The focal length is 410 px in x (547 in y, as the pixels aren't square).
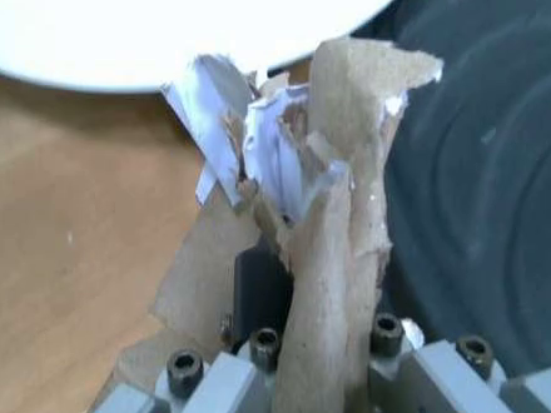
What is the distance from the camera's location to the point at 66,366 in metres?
0.20

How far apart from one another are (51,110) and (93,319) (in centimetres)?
13.2

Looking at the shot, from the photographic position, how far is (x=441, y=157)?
0.705 ft

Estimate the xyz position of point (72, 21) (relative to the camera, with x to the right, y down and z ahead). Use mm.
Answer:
(-94, -64, 182)

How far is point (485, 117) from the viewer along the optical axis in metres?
0.22

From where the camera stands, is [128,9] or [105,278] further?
[105,278]

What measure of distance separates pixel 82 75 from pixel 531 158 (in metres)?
0.23

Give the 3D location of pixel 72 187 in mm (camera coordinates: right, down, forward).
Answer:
(-132, -9, 252)

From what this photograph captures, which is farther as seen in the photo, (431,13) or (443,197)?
(431,13)

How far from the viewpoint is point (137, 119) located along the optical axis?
281mm

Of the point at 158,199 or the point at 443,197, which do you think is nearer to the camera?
the point at 443,197

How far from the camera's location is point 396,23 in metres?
0.26

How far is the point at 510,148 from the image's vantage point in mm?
215

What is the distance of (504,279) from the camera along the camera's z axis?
186 mm

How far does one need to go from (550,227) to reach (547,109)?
5.8 cm

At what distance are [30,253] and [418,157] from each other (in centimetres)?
22.5

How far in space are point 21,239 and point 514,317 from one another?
10.42 inches

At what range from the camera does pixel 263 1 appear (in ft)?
0.64

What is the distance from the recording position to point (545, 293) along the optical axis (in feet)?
0.60

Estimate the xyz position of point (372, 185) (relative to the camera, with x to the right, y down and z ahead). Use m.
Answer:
(0.024, -0.004, 0.103)
